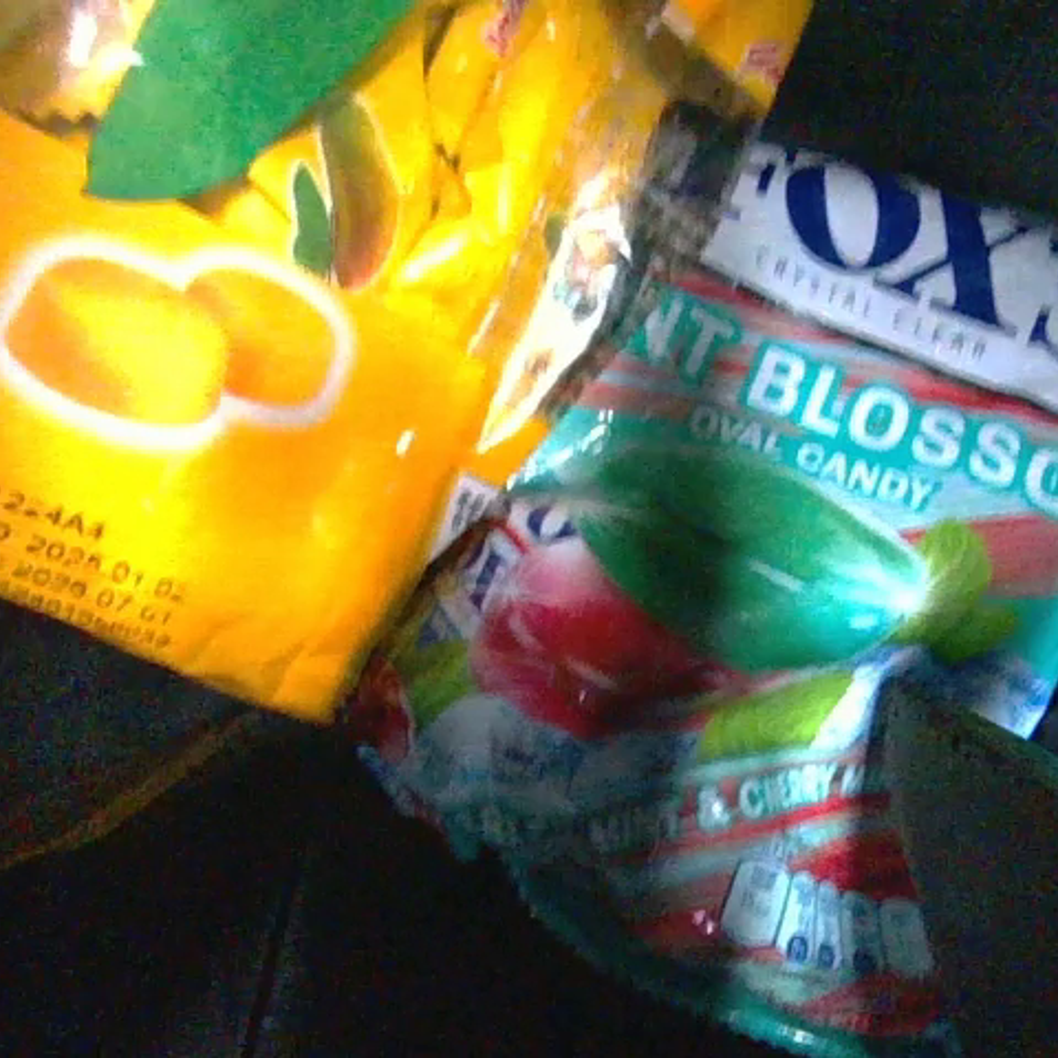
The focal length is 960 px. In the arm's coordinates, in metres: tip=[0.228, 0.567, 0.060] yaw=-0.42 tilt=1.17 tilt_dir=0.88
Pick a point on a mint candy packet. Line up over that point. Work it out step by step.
Mint candy packet: at (803, 549)
Spot straight below the gripper: (596, 711)
Gap right in the picture ~ 0.010 m
Gap up in the picture ~ 0.019 m
Picture right, in the arm's axes = (cos(yaw), sin(yaw)) = (cos(-0.42), sin(-0.42)) = (0.913, -0.408)
Picture up, in the arm's axes = (-sin(yaw), cos(yaw)) = (0.408, 0.913)
Move = gap right * picture right + gap up * picture up = 0.010 * (0.913, -0.408) + 0.019 * (0.408, 0.913) = (0.017, 0.013) m
Goal = tip + move = (0.228, 0.567) + (0.017, 0.013) = (0.245, 0.580) m
Distance to move = sqrt(0.017**2 + 0.013**2) = 0.021 m
Lined up before the move (within 0.02 m)? 0.021 >= 0.02, so no
